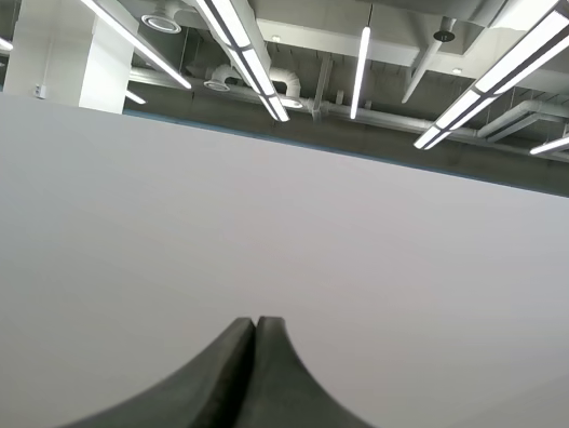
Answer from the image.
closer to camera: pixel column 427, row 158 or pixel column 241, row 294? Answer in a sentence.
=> I'd say pixel column 241, row 294.
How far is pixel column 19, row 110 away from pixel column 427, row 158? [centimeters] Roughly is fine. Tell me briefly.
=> Around 467 cm, point to point.
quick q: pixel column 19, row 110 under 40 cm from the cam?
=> No
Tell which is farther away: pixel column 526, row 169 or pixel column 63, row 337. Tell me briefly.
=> Pixel column 526, row 169, I'd say.
